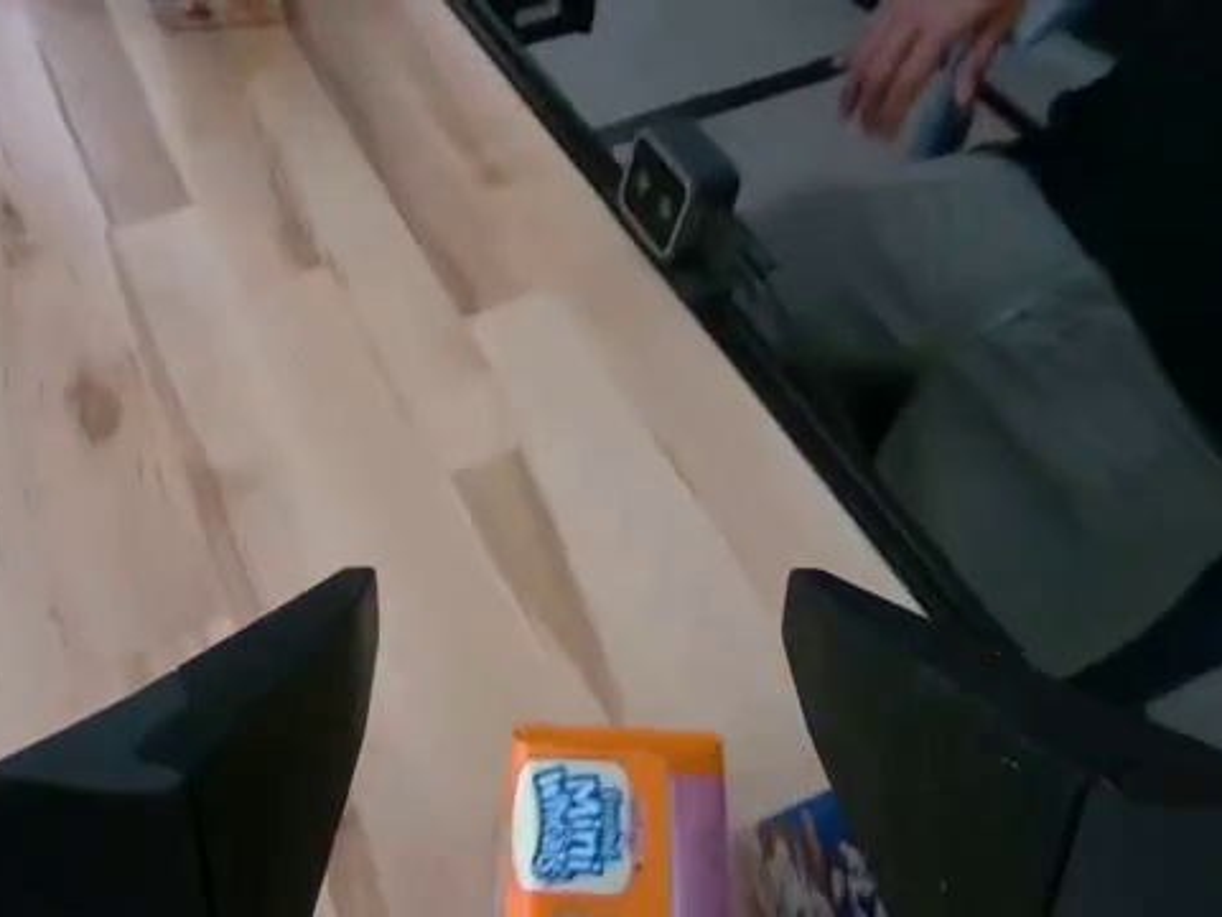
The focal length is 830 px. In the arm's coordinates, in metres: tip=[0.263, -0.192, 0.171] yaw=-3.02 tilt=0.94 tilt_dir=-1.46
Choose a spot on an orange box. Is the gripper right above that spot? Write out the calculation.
Orange box: pixel (619, 821)
Where the gripper would land: (564, 737)
Offset right in the picture ≈ 0.009 m
Offset up in the picture ≈ -0.015 m
Picture right, in the arm's axes = (cos(yaw), sin(yaw)) = (cos(-3.02), sin(-3.02)) = (-0.993, -0.121)
Picture up, in the arm's axes = (-sin(yaw), cos(yaw)) = (0.121, -0.993)
Move = offset right × picture right + offset up × picture up = 0.009 × (-0.993, -0.121) + (-0.015) × (0.121, -0.993) = (-0.011, 0.014) m
New position = tip + move = (0.263, -0.192) + (-0.011, 0.014) = (0.252, -0.178) m
Length of the move = √((-0.011)² + 0.014²) = 0.018 m
Lined up (within 0.02 m)? 0.018 < 0.02, so yes
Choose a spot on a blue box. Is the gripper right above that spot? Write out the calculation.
Blue box: pixel (818, 862)
Where the gripper would land: (564, 737)
Offset right in the picture ≈ 0.067 m
Offset up in the picture ≈ -0.013 m
Picture right, in the arm's axes = (cos(yaw), sin(yaw)) = (cos(-3.02), sin(-3.02)) = (-0.993, -0.121)
Picture up, in the arm's axes = (-sin(yaw), cos(yaw)) = (0.121, -0.993)
Move = offset right × picture right + offset up × picture up = 0.067 × (-0.993, -0.121) + (-0.013) × (0.121, -0.993) = (-0.068, 0.005) m
New position = tip + move = (0.263, -0.192) + (-0.068, 0.005) = (0.195, -0.187) m
Length of the move = √((-0.068)² + 0.005²) = 0.068 m
Lined up (within 0.02 m)? 0.068 ≥ 0.02, so no
